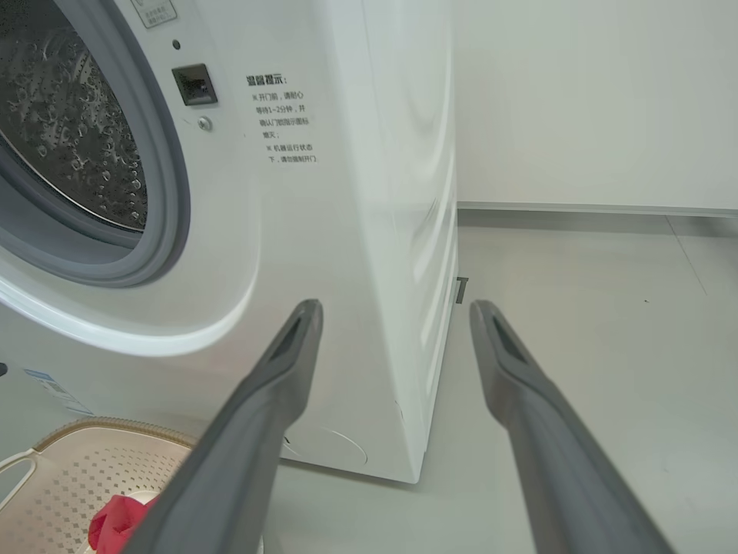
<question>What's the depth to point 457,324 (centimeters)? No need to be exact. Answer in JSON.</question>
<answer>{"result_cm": 65}</answer>
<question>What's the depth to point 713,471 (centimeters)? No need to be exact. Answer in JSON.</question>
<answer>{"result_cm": 41}</answer>
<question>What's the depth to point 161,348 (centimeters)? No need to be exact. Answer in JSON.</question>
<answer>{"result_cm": 38}</answer>
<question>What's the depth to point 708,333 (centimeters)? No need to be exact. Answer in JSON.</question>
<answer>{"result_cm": 56}</answer>
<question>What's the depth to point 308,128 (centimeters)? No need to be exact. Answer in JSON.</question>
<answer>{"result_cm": 19}</answer>
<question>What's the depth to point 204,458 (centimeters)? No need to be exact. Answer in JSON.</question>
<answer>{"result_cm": 6}</answer>
